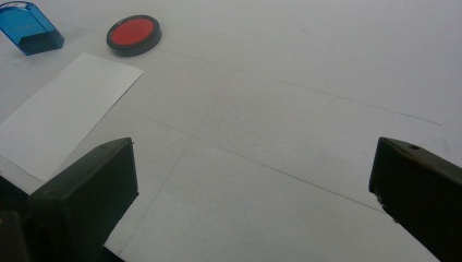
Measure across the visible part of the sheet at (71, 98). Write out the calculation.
Real size ≈ 14.7 cm
Edges: (14, 163), (107, 59)
Size in pixels = √((107 - 14)² + (163 - 59)²) = 140 px
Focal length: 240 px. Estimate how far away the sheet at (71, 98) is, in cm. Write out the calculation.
Depth = focal length × real size / size in pixels = 240 × 14.7 / 140 = 25.2 cm
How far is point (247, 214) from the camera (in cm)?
17.5
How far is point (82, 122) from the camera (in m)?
0.242
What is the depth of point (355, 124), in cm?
20.4
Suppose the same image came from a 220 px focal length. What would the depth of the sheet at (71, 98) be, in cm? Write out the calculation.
Depth = focal length × real size / size in pixels = 220 × 14.7 / 140 = 23.1 cm
